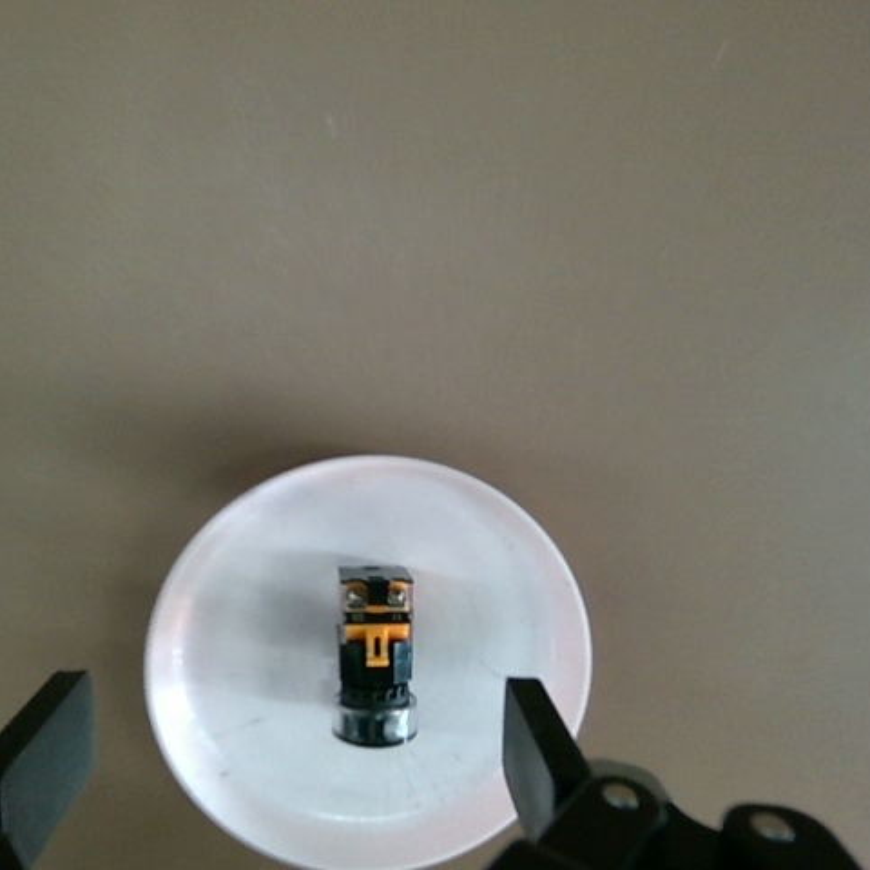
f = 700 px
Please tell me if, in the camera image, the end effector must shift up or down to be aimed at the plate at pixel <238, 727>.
down
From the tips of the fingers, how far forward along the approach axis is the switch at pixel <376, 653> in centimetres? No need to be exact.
10 centimeters
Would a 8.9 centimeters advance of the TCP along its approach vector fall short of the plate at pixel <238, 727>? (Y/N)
Y
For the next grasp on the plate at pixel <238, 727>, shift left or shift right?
left
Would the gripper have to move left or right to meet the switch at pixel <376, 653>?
right
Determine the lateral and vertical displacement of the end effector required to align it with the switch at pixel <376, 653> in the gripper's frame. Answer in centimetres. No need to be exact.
2 centimeters right; 4 centimeters down
